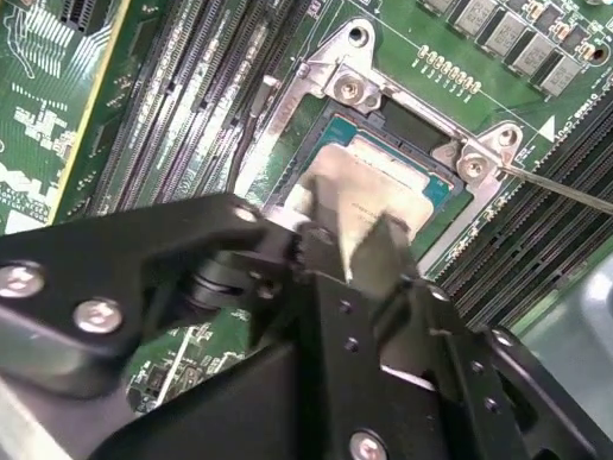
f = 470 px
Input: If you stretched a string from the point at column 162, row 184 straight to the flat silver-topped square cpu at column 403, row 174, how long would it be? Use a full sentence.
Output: The segment joining the point at column 162, row 184 and the flat silver-topped square cpu at column 403, row 174 has a length of 8 cm.
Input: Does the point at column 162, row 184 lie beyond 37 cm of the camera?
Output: no
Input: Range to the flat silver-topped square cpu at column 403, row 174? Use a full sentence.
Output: Measured from the camera, the flat silver-topped square cpu at column 403, row 174 is 15 cm away.
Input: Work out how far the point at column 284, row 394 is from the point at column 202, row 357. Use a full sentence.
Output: The 3D distance between the point at column 284, row 394 and the point at column 202, row 357 comes to 14 cm.
